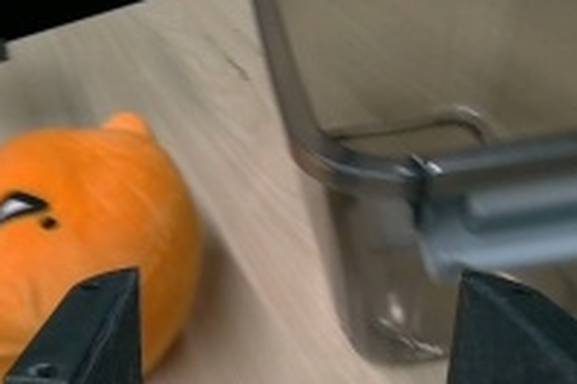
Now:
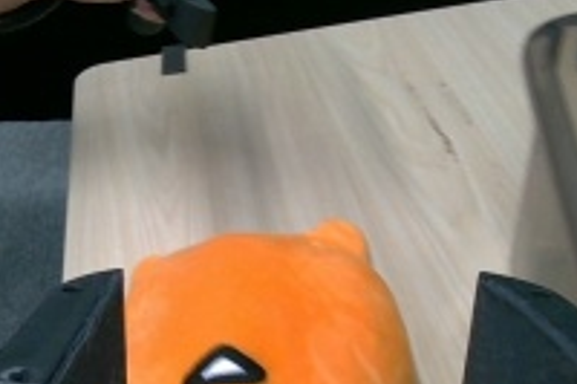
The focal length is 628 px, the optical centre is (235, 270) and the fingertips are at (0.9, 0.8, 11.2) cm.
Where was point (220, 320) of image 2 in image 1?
[8, 177]
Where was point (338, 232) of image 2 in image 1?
[124, 122]
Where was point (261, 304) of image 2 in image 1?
[43, 161]
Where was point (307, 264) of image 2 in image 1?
[88, 136]
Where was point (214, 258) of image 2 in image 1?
[10, 145]
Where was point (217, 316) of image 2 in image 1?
[6, 175]
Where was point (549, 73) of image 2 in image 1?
out of view
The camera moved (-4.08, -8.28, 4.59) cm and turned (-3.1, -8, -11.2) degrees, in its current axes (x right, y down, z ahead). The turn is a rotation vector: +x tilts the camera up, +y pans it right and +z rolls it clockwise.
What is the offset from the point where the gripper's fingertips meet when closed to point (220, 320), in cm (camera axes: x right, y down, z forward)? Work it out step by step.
Same point in image 1: (8, 177)
Lens distortion: small
Without the rotation = (8, 177) rotated by (3.1, 8, 11.2) degrees = (125, 113)
Shift in y = 113 - 320 = -207 px
Pixels from centre = 113 - 270 = -157 px
Depth = (focal length * move down - pixels from centre * move ahead) / shift = (628 * (-8.28) - (-157) * 4.59) / (-207) = (-5199.84 - (-720.63)) / (-207) = -4479.21 / (-207) = 21.6 cm
Right of the camera = (x - centre x) * depth / focal length = (220 - 235) * 21.6 / 628 = -0.5 cm
Down from the camera = (y - centre y) * depth / focal length = (320 - 270) * 21.6 / 628 = 1.7 cm
From the fingertips = (right, down, depth) - fingertips = (-0.5, 1.7, 21.6) - (0.9, 0.8, 11.2) = (-1.4, 0.9, 10.4) cm
Between the fingers? no
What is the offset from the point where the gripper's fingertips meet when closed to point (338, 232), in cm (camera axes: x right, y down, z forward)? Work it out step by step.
Same point in image 1: (124, 122)
Lens distortion: small
Without the rotation = (124, 122) rotated by (3.1, 8, 11.2) degrees = (245, 77)
Shift in y = 77 - 232 = -155 px
Pixels from centre = 77 - 270 = -193 px
Depth = (focal length * move down - pixels from centre * move ahead) / shift = (628 * (-8.28) - (-193) * 4.59) / (-155) = (-5199.84 - (-885.87)) / (-155) = -4313.97 / (-155) = 27.8 cm
Right of the camera = (x - centre x) * depth / focal length = (338 - 235) * 27.8 / 628 = 4.6 cm
Down from the camera = (y - centre y) * depth / focal length = (232 - 270) * 27.8 / 628 = -1.7 cm
From the fingertips = (right, down, depth) - fingertips = (4.6, -1.7, 27.8) - (0.9, 0.8, 11.2) = (3.7, -2.5, 16.6) cm
Between the fingers? no
